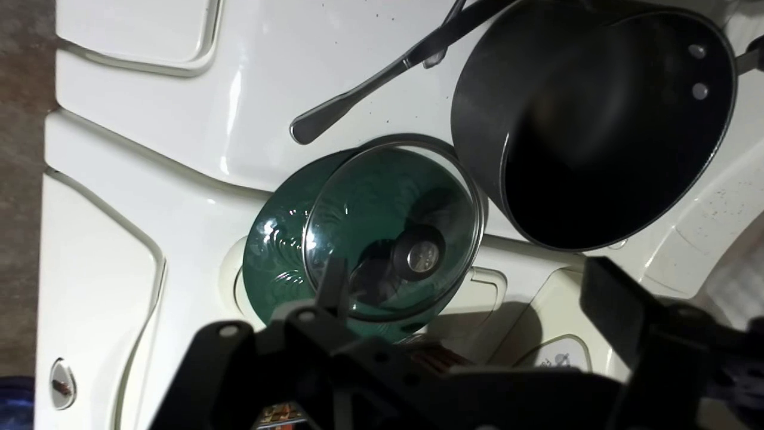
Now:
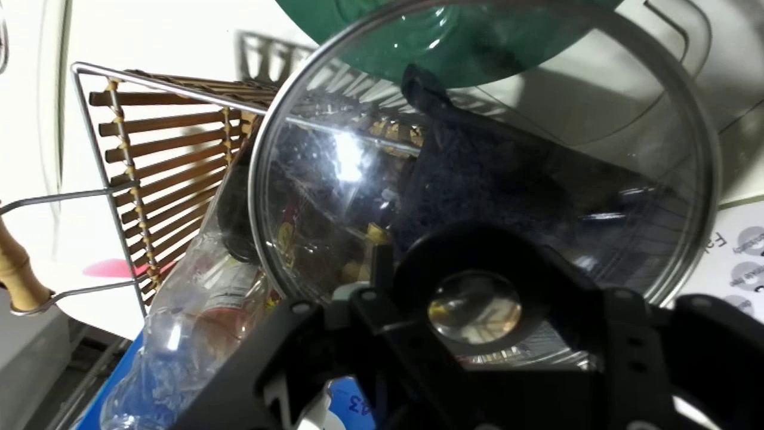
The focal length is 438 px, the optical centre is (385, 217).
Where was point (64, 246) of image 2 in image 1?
out of view
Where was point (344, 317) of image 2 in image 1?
on the gripper
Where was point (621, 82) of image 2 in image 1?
[474, 307]
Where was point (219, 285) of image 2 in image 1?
out of view
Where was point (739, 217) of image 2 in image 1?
[551, 349]
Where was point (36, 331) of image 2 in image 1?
out of view
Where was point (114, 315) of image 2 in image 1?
out of view
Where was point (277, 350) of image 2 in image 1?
on the gripper
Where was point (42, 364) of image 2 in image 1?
out of view
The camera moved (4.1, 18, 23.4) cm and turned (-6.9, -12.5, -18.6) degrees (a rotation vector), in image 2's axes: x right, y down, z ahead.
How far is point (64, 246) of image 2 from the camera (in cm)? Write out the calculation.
In image 1: out of view, so can't triangulate
Depth ≈ 47.4 cm
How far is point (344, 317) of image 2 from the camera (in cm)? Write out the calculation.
In image 1: it moves with the camera, so can't triangulate
Depth ≈ 12.2 cm
